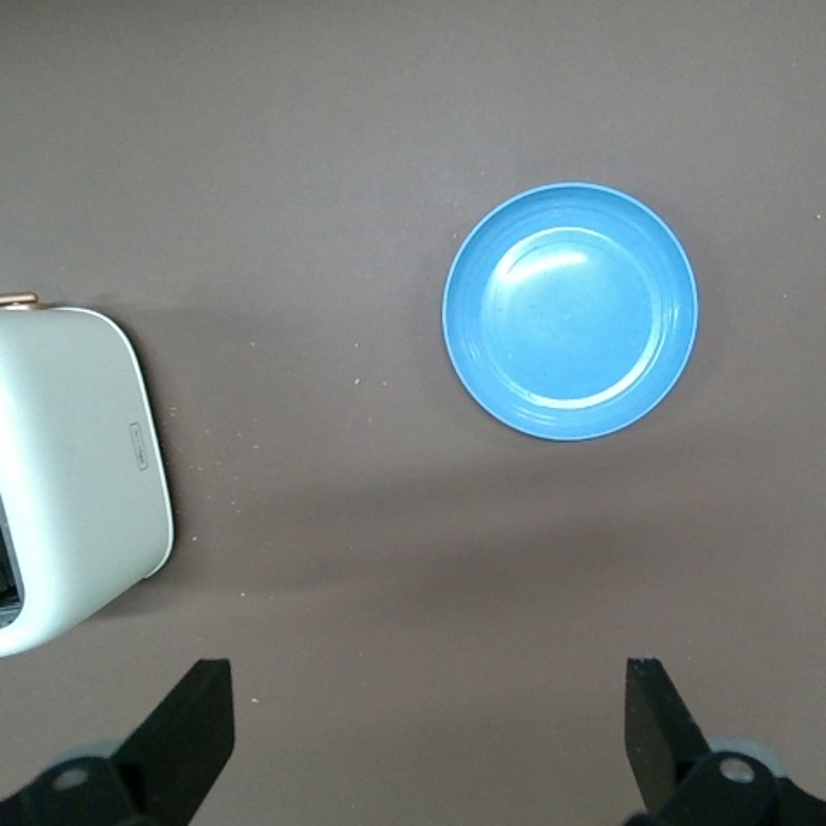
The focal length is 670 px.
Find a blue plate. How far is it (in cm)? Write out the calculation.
Position in the image: (568, 310)
Edge pixels: (479, 402), (660, 220)
Size in pixels = √((660 - 479)² + (402 - 220)²) = 257 px
Real size ≈ 19.7 cm
Depth = focal length · real size / size in pixels = 670 · 19.7 / 257 = 51.4 cm
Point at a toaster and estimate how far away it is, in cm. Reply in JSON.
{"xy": [45, 517], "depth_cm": 41.0}
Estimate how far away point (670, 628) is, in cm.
57.8
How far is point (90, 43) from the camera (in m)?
0.517
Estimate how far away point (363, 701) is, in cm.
59.2
